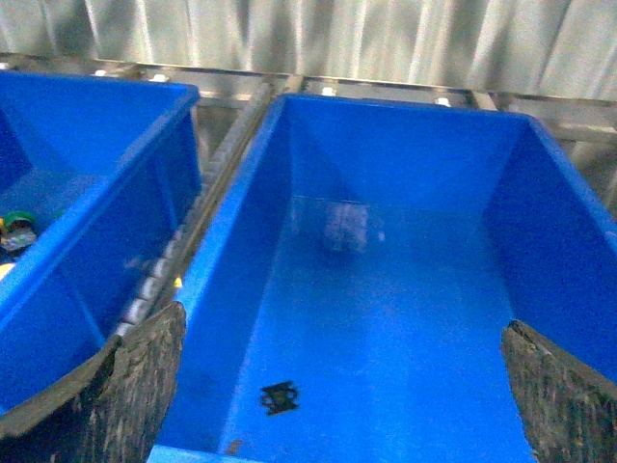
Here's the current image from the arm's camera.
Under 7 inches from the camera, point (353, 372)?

No.

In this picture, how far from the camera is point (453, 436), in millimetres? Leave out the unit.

372

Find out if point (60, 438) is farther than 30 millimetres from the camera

Yes.

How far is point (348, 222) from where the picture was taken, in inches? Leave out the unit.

24.7

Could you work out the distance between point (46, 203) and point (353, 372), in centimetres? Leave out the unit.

55.1

